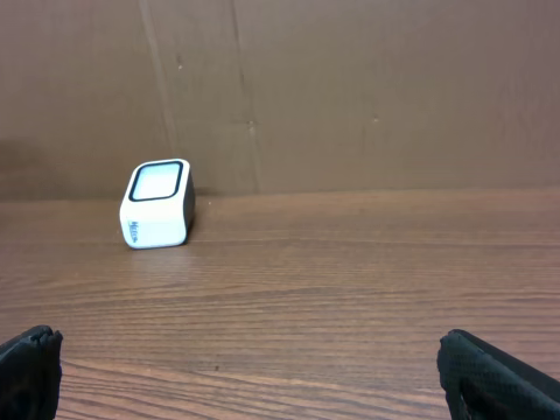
Depth of the spot at <100, 30> from the viewer? In metres, please. No need to be exact.
That's 0.58m.
Depth of the spot at <214, 104> from the viewer? In metres, please. No need to be exact.
That's 0.60m.
Depth of the spot at <540, 54> from the viewer? In metres, please. No need to be exact.
That's 0.50m.
Depth of the spot at <359, 127> from the viewer? In metres, please. No need to be exact.
That's 0.58m.
Depth of the spot at <128, 390> from the viewer? In metres, please. No need to be exact.
That's 0.31m.
